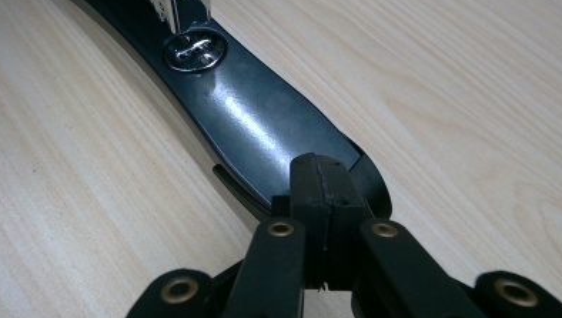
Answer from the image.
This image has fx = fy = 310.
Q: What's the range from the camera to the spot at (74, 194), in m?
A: 0.118 m
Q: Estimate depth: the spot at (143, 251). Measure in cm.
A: 11.2 cm
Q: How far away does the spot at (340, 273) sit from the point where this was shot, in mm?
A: 76 mm
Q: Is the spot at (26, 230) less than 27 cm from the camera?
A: Yes
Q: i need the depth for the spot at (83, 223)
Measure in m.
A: 0.114 m
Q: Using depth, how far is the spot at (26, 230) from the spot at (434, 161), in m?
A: 0.169 m
